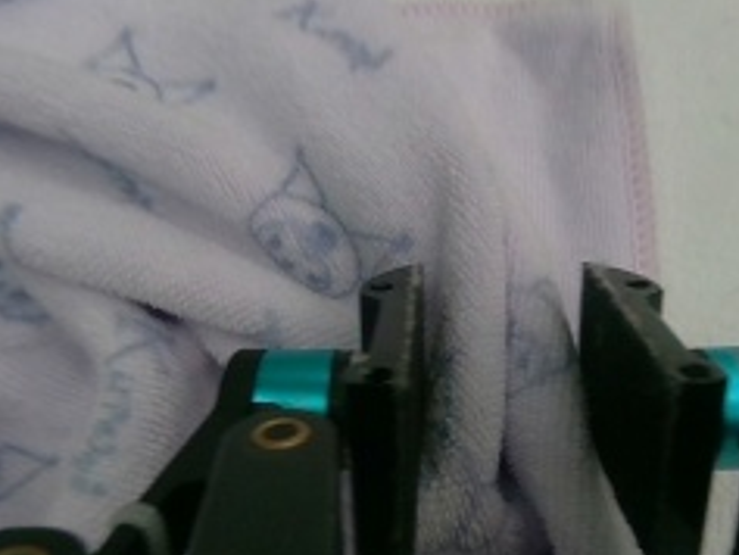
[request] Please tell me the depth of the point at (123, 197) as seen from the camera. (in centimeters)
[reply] 12.7
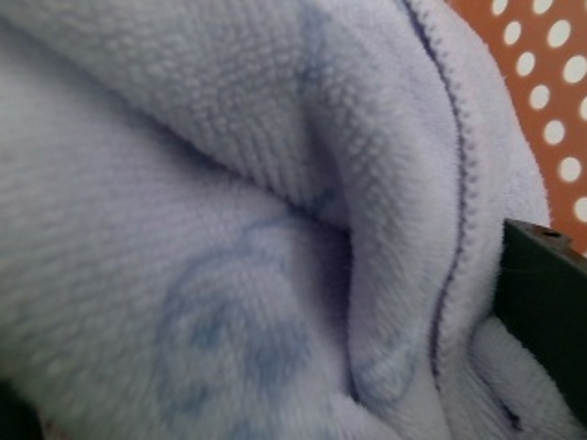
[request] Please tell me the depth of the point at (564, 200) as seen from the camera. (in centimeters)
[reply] 14.2
